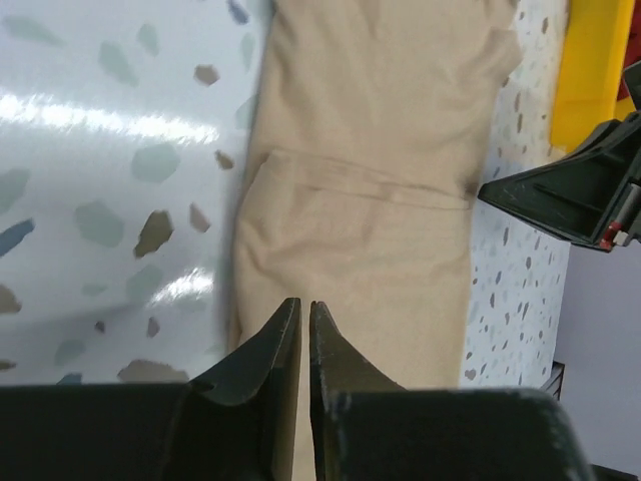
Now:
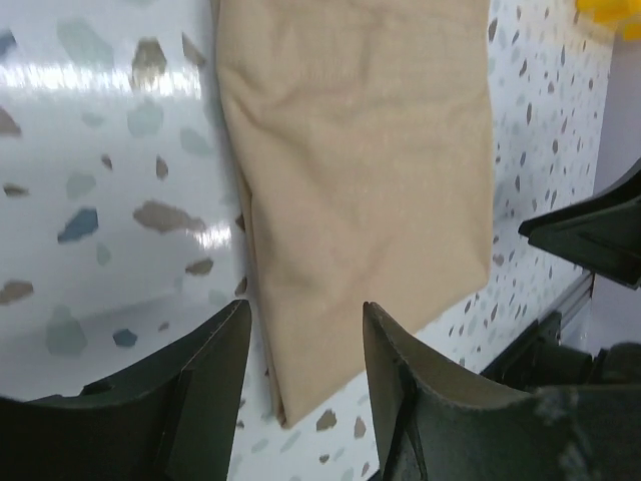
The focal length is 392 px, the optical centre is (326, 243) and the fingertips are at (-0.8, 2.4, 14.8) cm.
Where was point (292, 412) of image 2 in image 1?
out of view
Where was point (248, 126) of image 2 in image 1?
[252, 269]
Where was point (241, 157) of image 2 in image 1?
[240, 297]
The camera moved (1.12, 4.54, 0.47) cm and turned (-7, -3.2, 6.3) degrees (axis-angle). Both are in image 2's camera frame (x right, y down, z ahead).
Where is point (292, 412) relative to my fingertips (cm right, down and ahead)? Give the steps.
Match in image 1: out of view, so can't triangulate
Depth by eye ≈ 21.2 cm
Right of the camera = (x − centre x) × depth / focal length = (292 − 326) × 21.2 / 392 = -1.8 cm
Down from the camera = (y − centre y) × depth / focal length = (412 − 243) × 21.2 / 392 = 9.1 cm
From the fingertips = (right, down, depth) − fingertips = (-1.8, 9.1, 21.2) − (-0.8, 2.4, 14.8) = (-1.0, 6.7, 6.4) cm
Between the fingers? no
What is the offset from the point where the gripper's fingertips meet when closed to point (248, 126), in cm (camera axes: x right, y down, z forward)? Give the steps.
Match in image 1: (252, 269)
Lens distortion: small
Corrected for the turn = (252, 269) rotated by (7, 3.2, -6.3) degrees = (275, 228)
Parallax in y = 228 − 126 = 102 px
Pixels from centre = 228 − 243 = -15 px
Depth = (focal length × move down − pixels from centre × move ahead) / parallax = (392 × 4.54 − (-15) × 0.47) / 102 = (1779.68 − (-7.05)) / 102 = 1786.73 / 102 = 17.5 cm
Right of the camera = (x − centre x) × depth / focal length = (248 − 326) × 17.5 / 392 = -3.5 cm
Down from the camera = (y − centre y) × depth / focal length = (126 − 243) × 17.5 / 392 = -5.2 cm
From the fingertips = (right, down, depth) − fingertips = (-3.5, -5.2, 17.5) − (-0.8, 2.4, 14.8) = (-2.7, -7.6, 2.7) cm
Between the fingers? no
